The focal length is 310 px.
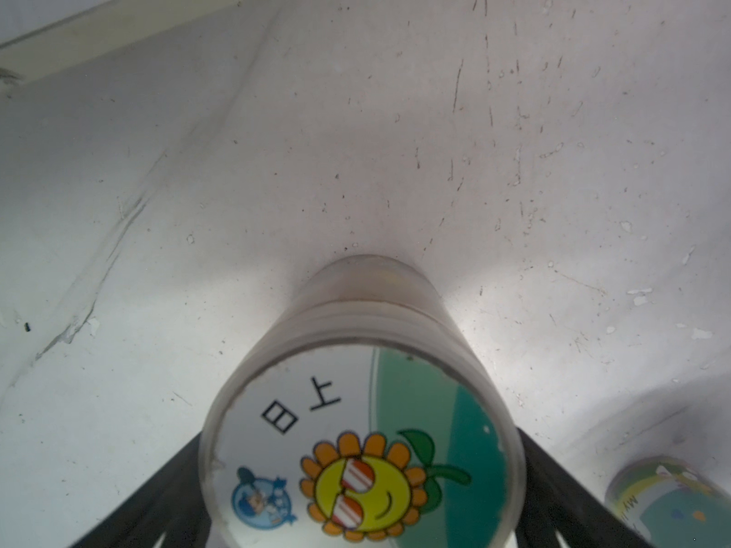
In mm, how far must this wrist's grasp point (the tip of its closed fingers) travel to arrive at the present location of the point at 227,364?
106

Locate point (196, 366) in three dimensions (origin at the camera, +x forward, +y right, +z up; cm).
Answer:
(17.2, -9.4, -4.8)

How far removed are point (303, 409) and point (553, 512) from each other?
62mm

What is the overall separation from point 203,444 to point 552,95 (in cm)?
17.5

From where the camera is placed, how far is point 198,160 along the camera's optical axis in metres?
0.15

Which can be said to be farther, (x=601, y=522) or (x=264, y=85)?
(x=264, y=85)

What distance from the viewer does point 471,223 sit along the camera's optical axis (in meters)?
0.15

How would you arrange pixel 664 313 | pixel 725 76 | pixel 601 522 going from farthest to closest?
pixel 664 313
pixel 725 76
pixel 601 522

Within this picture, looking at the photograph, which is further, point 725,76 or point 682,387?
point 682,387

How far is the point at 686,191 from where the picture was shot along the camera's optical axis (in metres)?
0.14

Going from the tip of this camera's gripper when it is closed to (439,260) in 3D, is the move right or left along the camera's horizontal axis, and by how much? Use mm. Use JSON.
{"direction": "right", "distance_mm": 37}

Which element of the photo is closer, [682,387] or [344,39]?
[344,39]

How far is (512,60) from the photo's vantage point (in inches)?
5.14

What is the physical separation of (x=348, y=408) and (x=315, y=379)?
0.01 metres

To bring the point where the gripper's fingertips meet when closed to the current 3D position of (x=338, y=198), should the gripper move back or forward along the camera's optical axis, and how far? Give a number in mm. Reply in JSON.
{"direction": "forward", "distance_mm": 51}

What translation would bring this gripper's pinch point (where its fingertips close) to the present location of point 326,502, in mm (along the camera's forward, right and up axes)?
(-17, -9, -5)

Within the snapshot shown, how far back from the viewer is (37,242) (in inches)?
6.29

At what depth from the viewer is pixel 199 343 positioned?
168 mm

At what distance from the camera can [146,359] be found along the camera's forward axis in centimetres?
17.2

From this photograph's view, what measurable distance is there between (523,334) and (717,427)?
0.12 m

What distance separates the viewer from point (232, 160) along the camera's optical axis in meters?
0.15

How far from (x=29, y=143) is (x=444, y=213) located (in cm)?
20.4

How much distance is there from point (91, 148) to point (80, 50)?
7.8 centimetres

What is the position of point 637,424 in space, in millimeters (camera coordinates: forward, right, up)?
(166, 145, -75)

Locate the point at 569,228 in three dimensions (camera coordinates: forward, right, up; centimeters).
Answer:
(14.5, 9.6, 2.0)

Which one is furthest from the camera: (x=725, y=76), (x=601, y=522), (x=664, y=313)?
(x=664, y=313)

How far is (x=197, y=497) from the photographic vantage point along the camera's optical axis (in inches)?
3.17
